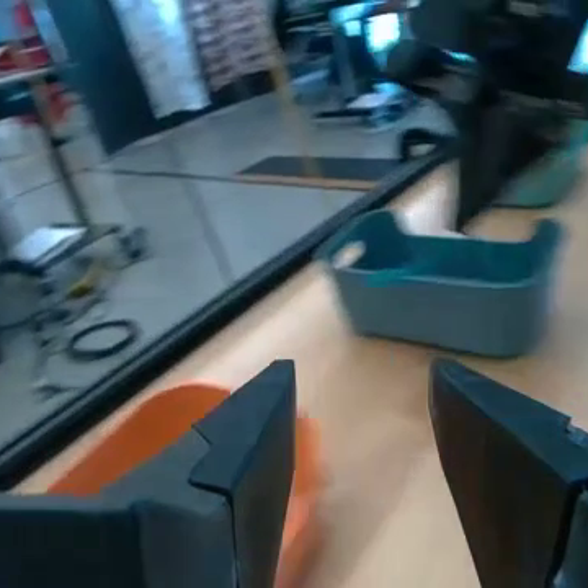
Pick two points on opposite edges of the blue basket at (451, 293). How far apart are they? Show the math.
Actual size: about 13.4 cm
Edges: (334, 277), (551, 290)
Size in pixels = sqrt((551 - 334)^2 + (290 - 277)^2) = 217 px
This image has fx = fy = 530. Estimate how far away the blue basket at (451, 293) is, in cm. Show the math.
Depth = focal length * actual size / size in pixels = 530 * 13.4 / 217 = 32.7 cm
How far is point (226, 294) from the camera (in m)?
0.447
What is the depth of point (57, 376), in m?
2.019
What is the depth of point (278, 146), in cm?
427.2
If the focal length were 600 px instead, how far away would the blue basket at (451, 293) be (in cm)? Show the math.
Depth = focal length * actual size / size in pixels = 600 * 13.4 / 217 = 37.1 cm
